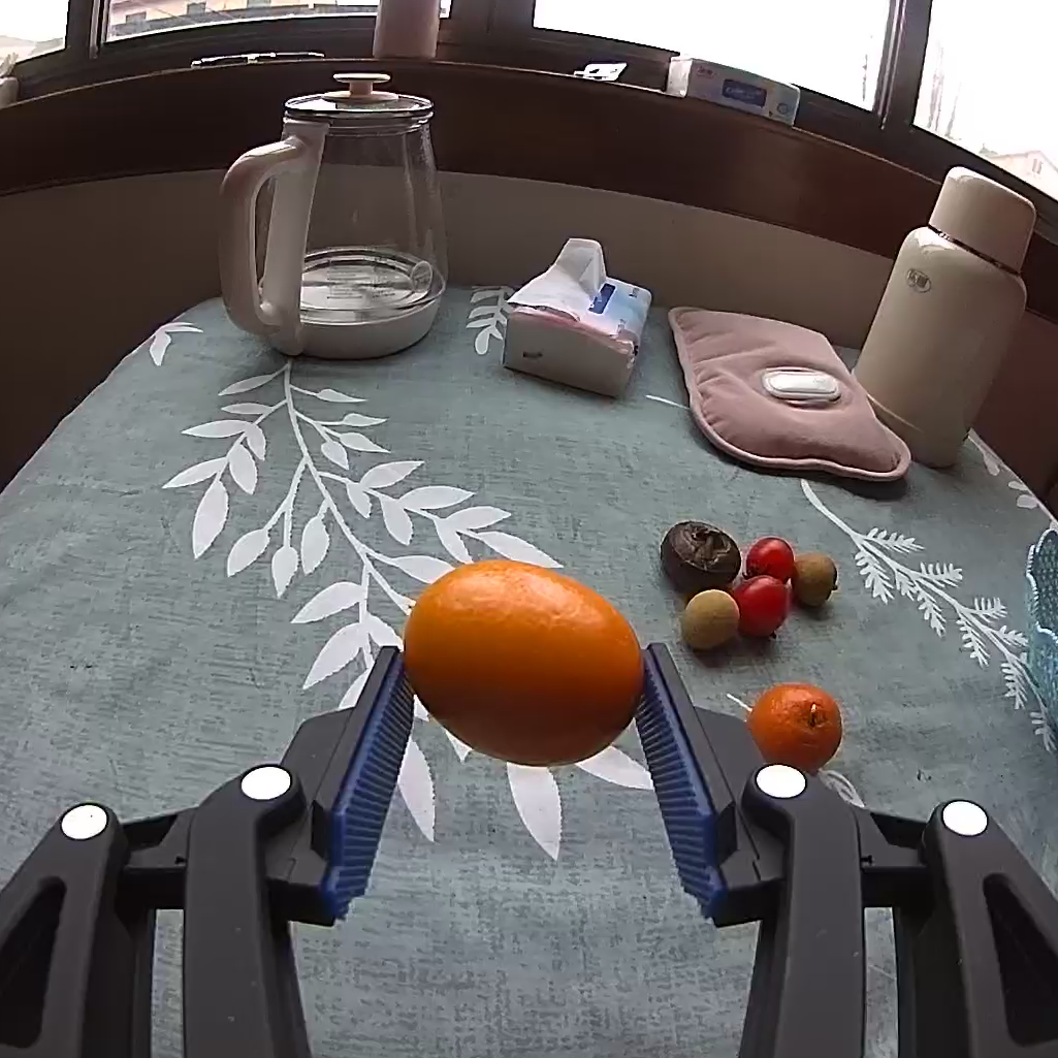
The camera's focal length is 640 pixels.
Operator: Should I tell someone to clear more table space for the tissue pack seen at (572, 322) than for the tangerine seen at (520, 658)?
Robot: Yes.
Operator: Would the dark brown fruit seen at (698, 555) be left of centre in a horizontally flipped copy of this image?
Robot: Yes.
Operator: Scanning the photo from the right edge inward, does the tangerine seen at (520, 658) show up earlier than the dark brown fruit seen at (698, 555)?
Robot: No.
Operator: Suppose one were moved onto the camera's line of sight to the other, both keeping their distances. Which of the tangerine seen at (520, 658) or the dark brown fruit seen at (698, 555) would be blocked?
Robot: The dark brown fruit.
Operator: If the photo were flipped upside down, which of the tissue pack seen at (572, 322) or the dark brown fruit seen at (698, 555) would end up nearer the top edge?
Robot: The dark brown fruit.
Operator: Does the tangerine seen at (520, 658) miss out on being the less distant of it and the tissue pack seen at (572, 322) from the lens?
Robot: No.
